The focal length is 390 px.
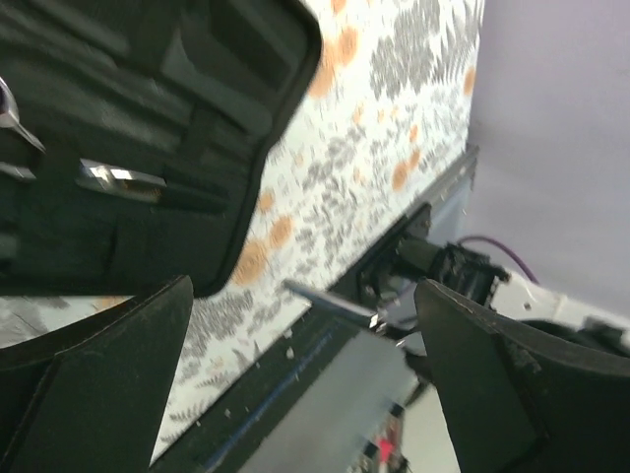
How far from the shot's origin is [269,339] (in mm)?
386

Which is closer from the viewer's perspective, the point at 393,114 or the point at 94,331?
the point at 94,331

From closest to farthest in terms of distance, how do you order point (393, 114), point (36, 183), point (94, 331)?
point (94, 331) < point (36, 183) < point (393, 114)

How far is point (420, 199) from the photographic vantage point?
0.581 meters

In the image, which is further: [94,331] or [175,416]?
[175,416]

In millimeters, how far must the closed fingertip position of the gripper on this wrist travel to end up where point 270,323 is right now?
241

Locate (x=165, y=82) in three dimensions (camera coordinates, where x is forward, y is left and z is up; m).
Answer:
(0.208, 0.077, 0.086)

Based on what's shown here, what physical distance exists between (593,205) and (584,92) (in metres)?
0.186

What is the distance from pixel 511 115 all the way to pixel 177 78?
0.594m

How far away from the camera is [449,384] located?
4.58 inches

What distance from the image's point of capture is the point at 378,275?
0.536 metres

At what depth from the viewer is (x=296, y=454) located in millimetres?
532

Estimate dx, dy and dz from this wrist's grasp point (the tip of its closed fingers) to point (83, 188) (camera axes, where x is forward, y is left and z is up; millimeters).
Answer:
(43, 111, 44)

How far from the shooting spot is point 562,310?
416 mm

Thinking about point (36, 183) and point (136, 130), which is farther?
point (136, 130)

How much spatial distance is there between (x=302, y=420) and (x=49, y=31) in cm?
49.0

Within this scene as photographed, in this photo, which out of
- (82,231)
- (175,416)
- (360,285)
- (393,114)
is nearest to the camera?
(82,231)

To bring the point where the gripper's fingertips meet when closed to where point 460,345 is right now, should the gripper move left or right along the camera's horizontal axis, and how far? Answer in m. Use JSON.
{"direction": "right", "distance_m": 0.044}

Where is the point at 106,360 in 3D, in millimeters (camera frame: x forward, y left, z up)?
(88, 46, -27)

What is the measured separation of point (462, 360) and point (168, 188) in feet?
0.617

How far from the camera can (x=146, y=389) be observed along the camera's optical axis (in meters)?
0.109

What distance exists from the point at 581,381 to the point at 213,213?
237 mm

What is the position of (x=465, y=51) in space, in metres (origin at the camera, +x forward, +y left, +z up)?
(0.531, -0.219, 0.262)

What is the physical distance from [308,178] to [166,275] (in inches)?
6.21

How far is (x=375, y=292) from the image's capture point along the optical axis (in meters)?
0.551

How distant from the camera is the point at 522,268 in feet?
2.507

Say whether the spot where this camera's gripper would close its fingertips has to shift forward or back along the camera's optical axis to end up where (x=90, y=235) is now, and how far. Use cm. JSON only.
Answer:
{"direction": "forward", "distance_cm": 5.6}
